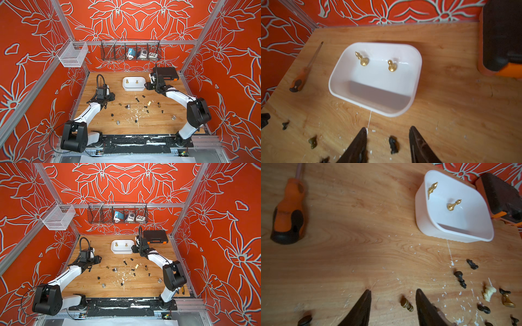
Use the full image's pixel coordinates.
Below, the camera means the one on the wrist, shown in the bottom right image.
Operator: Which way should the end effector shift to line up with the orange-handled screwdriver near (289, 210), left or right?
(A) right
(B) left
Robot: (B)
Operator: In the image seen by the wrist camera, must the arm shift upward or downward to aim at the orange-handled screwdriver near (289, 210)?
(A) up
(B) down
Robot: (A)
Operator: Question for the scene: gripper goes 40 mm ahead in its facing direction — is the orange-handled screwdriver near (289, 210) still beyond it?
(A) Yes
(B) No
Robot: (A)
